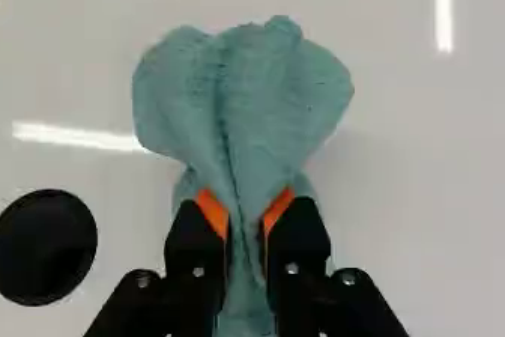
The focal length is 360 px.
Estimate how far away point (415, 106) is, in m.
0.320
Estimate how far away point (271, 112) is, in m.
0.174
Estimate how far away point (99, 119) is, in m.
0.318
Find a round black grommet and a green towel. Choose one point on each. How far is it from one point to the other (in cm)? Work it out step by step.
Round black grommet: pixel (42, 239), depth ≈ 28.8 cm
Green towel: pixel (233, 137), depth ≈ 16.9 cm
Difference across the image ≈ 17.9 cm
Depth difference = 28.8 − 16.9 = 11.9 cm
Straight-line distance = √(difference across the image² + depth difference²) = √(17.9² + 11.9²) = 21.5 cm
